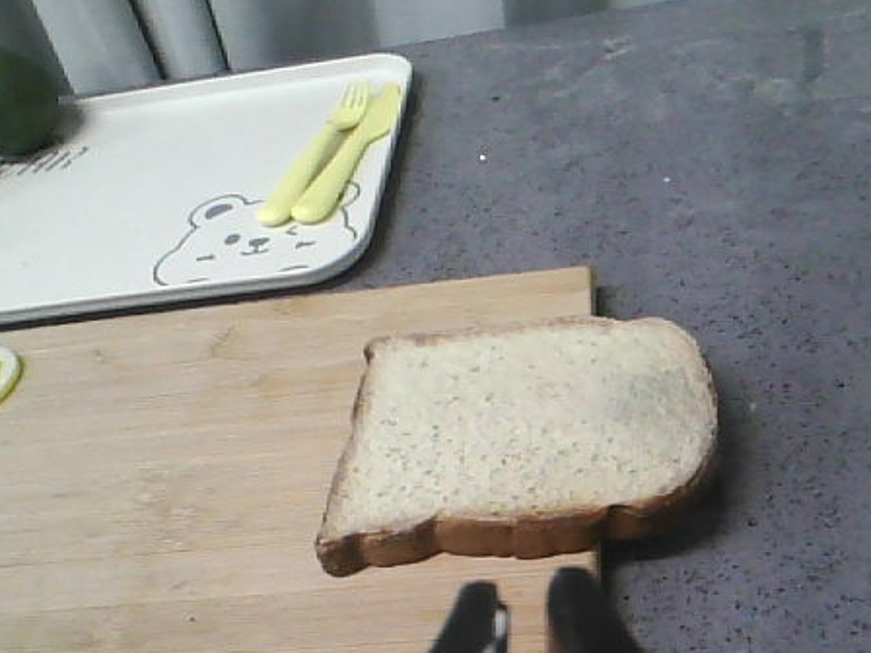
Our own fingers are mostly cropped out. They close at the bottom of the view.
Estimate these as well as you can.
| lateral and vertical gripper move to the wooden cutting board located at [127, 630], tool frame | 0.138 metres left / 0.123 metres down |
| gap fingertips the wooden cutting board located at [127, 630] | 0.258 metres |
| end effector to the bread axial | 0.214 metres |
